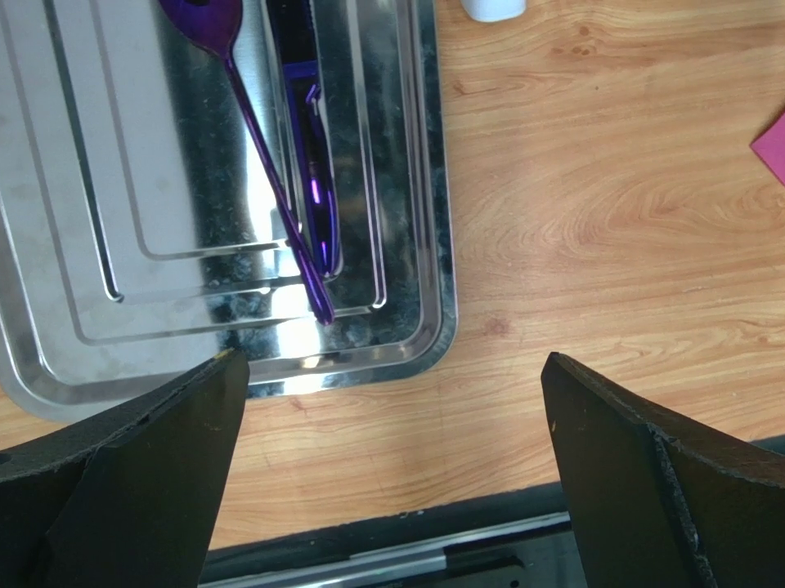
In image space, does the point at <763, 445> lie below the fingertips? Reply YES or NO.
YES.
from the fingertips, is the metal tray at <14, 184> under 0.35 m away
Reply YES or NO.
YES.
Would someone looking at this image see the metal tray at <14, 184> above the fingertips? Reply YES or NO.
YES.
